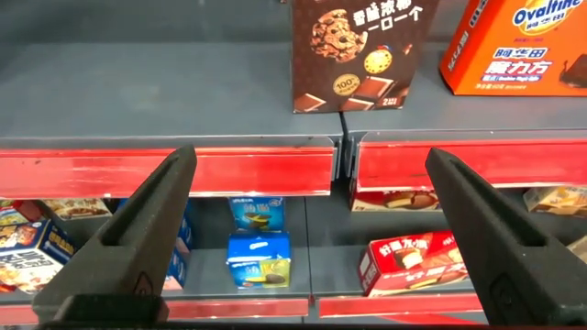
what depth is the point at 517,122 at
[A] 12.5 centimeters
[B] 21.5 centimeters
B
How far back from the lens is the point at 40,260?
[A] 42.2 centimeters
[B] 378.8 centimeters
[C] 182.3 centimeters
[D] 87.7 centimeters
A
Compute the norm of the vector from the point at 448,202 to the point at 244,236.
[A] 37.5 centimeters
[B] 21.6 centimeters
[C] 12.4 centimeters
A
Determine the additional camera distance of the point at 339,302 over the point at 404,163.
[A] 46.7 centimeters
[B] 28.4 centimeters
B
